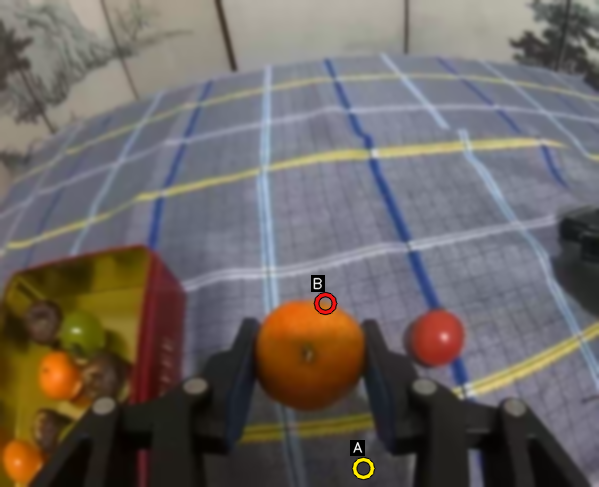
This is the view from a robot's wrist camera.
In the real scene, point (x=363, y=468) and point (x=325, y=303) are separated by 10.0 cm, point to point.
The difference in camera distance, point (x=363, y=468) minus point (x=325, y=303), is 2.2 cm.
